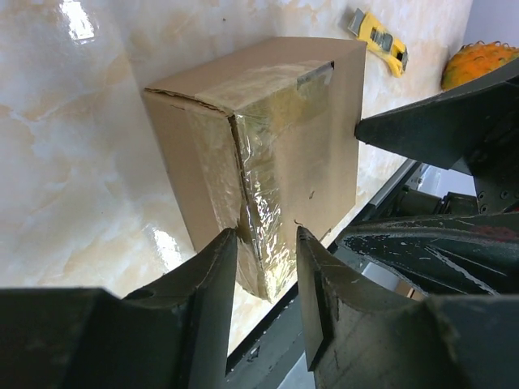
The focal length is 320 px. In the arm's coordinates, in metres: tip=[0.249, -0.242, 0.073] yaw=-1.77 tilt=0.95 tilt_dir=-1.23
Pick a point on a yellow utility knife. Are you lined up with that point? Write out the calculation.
Yellow utility knife: pixel (368, 30)
Where the gripper would land if lowered vertically: (265, 235)
Gap right in the picture ~ 0.191 m
Gap up in the picture ~ 0.093 m
Picture right, in the arm's axes = (cos(yaw), sin(yaw)) = (cos(-1.77), sin(-1.77)) = (-0.198, -0.980)
Picture up, in the arm's axes = (-sin(yaw), cos(yaw)) = (0.980, -0.198)
Move = gap right * picture right + gap up * picture up = 0.191 * (-0.198, -0.980) + 0.093 * (0.980, -0.198) = (0.053, -0.206) m
Target = tip + move = (0.249, -0.242) + (0.053, -0.206) = (0.302, -0.448) m
Distance to move = sqrt(0.053**2 + (-0.206)**2) = 0.213 m
Lined up (within 0.02 m)? 0.213 >= 0.02, so no
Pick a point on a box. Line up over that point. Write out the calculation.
Box: pixel (255, 125)
Where the gripper would land if lowered vertically: (265, 235)
Gap right in the picture ~ -0.009 m
Gap up in the picture ~ 0.053 m
Picture right, in the arm's axes = (cos(yaw), sin(yaw)) = (cos(-1.77), sin(-1.77)) = (-0.198, -0.980)
Picture up, in the arm's axes = (-sin(yaw), cos(yaw)) = (0.980, -0.198)
Move = gap right * picture right + gap up * picture up = -0.009 * (-0.198, -0.980) + 0.053 * (0.980, -0.198) = (0.054, -0.002) m
Target = tip + move = (0.249, -0.242) + (0.054, -0.002) = (0.303, -0.244) m
Distance to move = sqrt(0.054**2 + (-0.002)**2) = 0.054 m
Lined up already (within 0.02 m)? 0.054 >= 0.02, so no
